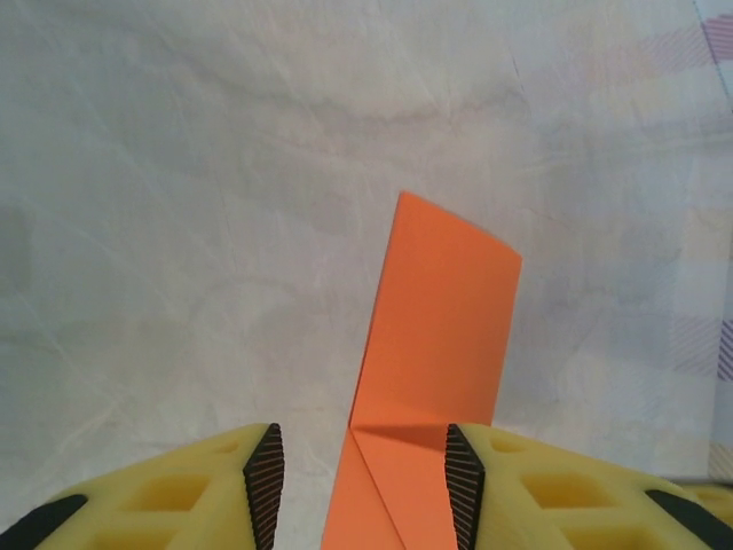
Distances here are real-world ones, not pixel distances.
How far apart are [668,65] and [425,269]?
0.389m

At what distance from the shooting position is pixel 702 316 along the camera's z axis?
54.0cm

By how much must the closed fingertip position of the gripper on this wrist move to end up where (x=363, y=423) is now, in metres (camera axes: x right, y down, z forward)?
(0.001, 0.022, 0.081)

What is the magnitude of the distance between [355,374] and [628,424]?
321 mm

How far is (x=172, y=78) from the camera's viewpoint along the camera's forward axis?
4.79 inches

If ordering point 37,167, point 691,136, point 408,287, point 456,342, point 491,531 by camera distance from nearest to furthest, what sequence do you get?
point 491,531
point 37,167
point 408,287
point 456,342
point 691,136

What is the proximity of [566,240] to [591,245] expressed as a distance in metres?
0.040

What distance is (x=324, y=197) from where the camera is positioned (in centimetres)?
15.7

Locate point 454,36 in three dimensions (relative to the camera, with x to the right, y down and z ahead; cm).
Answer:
(4.3, -10.9, 20.2)

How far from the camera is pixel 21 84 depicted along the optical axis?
100 millimetres

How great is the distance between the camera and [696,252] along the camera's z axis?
20.12 inches

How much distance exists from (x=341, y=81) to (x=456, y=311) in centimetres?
11.2

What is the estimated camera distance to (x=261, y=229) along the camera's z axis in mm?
142

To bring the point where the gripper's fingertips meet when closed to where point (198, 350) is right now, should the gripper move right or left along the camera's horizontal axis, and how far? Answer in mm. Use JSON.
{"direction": "left", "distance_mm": 47}

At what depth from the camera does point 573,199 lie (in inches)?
11.41

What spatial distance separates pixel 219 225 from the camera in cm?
13.2

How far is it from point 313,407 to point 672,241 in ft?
1.458

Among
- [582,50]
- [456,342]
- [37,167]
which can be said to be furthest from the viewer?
[582,50]

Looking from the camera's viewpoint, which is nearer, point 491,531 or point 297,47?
point 491,531

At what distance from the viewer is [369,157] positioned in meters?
0.170

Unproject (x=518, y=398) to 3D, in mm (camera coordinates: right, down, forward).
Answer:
(89, 69, 253)

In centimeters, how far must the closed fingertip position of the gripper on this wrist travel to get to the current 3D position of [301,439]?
6.9

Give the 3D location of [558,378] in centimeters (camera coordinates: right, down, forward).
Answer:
(12.7, 6.5, 28.5)

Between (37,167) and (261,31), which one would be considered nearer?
(37,167)

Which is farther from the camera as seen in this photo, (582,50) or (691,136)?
(691,136)

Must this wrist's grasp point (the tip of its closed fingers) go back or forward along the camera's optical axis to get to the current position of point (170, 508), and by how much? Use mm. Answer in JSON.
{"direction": "back", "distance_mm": 22}

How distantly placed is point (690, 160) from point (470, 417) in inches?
17.25
